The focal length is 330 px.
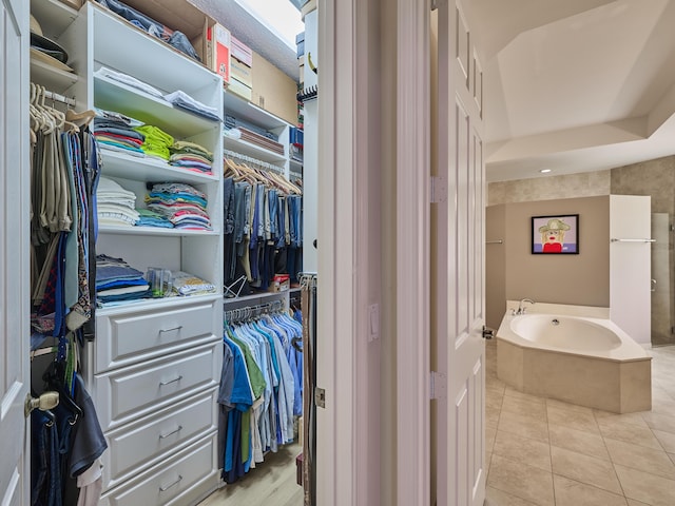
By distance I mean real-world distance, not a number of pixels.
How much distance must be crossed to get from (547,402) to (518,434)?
0.71 metres

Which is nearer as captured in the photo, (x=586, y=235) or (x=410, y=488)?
(x=410, y=488)

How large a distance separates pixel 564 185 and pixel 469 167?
433 centimetres

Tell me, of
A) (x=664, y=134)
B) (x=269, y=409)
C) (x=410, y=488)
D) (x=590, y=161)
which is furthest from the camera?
(x=590, y=161)

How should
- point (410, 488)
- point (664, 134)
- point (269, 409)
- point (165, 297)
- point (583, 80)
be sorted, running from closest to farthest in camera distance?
point (410, 488)
point (165, 297)
point (269, 409)
point (583, 80)
point (664, 134)

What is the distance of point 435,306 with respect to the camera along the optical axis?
104 cm

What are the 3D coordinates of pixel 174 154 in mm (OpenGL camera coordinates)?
(-858, 519, -1714)

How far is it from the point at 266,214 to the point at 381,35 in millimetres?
1287

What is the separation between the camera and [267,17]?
1985 millimetres

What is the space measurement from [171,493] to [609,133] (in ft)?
15.0

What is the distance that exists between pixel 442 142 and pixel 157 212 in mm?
1476

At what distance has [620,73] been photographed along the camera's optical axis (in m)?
2.38

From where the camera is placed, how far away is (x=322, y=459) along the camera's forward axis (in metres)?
0.91

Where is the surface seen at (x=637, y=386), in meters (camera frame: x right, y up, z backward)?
(2.40, -1.07, -2.61)

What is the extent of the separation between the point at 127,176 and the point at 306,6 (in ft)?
4.02

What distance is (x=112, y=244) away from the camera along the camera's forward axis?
5.51ft

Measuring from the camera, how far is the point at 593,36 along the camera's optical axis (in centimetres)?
198

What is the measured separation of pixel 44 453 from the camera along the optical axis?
1087 mm

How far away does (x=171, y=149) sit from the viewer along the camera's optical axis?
1.72 metres

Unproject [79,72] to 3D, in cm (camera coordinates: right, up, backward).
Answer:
(-107, 75, -134)

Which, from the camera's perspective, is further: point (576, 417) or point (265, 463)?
point (576, 417)

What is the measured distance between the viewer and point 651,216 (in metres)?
4.17

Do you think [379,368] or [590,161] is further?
[590,161]
